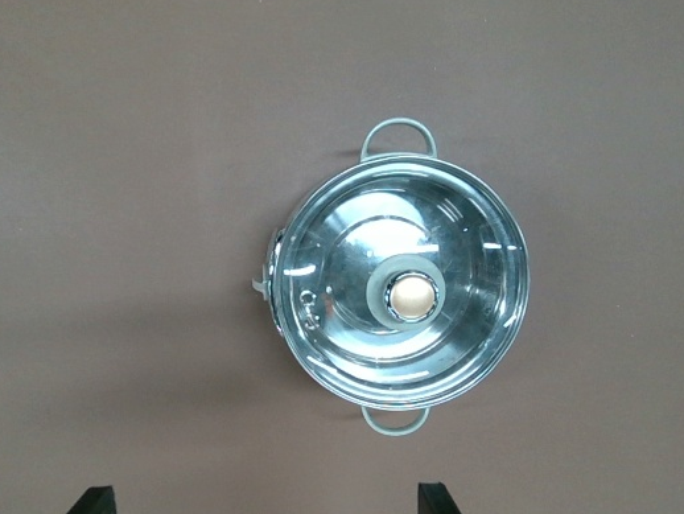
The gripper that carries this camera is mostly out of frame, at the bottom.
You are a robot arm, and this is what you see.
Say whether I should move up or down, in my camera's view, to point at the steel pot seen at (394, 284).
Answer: Up
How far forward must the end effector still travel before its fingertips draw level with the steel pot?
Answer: 27.7 centimetres
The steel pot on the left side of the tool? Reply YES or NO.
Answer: NO
